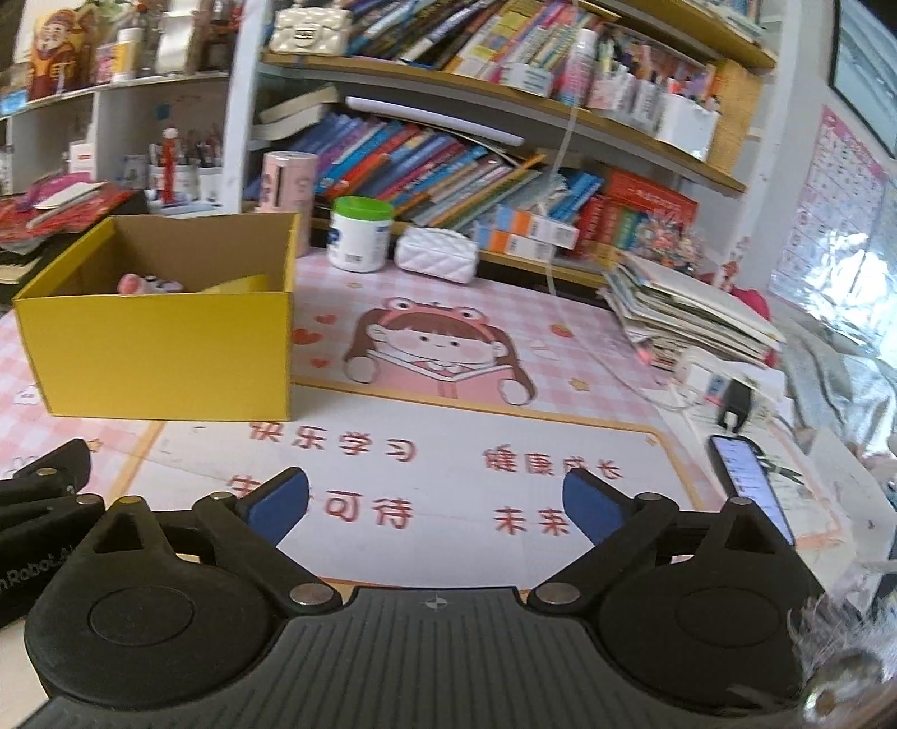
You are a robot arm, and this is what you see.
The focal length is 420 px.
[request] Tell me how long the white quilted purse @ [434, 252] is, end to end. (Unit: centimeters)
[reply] 12.6 cm
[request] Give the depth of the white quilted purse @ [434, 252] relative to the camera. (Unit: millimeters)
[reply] 619 mm
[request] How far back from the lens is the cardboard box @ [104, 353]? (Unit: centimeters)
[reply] 24.7 cm
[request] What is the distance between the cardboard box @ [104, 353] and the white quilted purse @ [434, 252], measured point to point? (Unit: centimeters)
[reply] 48.0 cm
